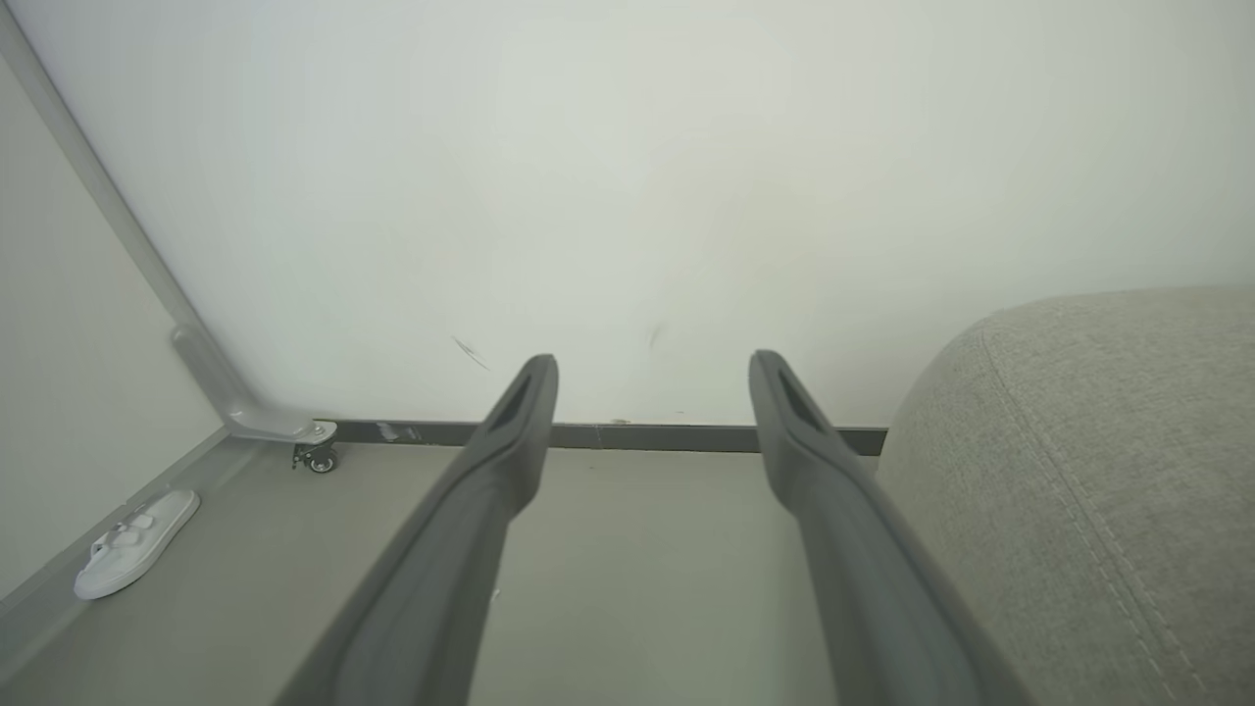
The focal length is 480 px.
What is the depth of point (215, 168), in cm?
55.3
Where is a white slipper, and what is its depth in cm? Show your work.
Position in the image: (132, 543)
Opposite edges: (120, 523), (152, 565)
Size in pixels = √((152 - 120)² + (565 - 523)²) = 53 px
Real size ≈ 7.1 cm
Distance = focal length · real size / size in pixels = 480 · 7.1 / 53 = 64.3 cm
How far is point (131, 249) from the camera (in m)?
0.621
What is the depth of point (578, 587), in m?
0.516
